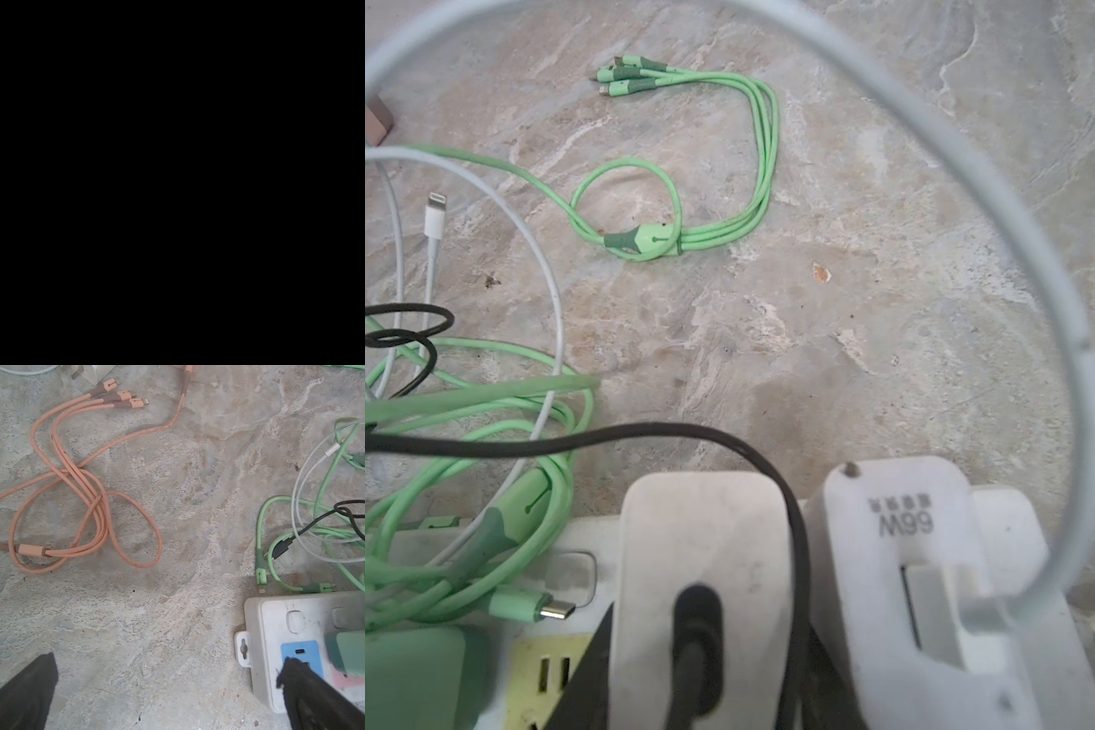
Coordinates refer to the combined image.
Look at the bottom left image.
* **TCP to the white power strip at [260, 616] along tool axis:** 3.3 inches
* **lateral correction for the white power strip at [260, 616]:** right
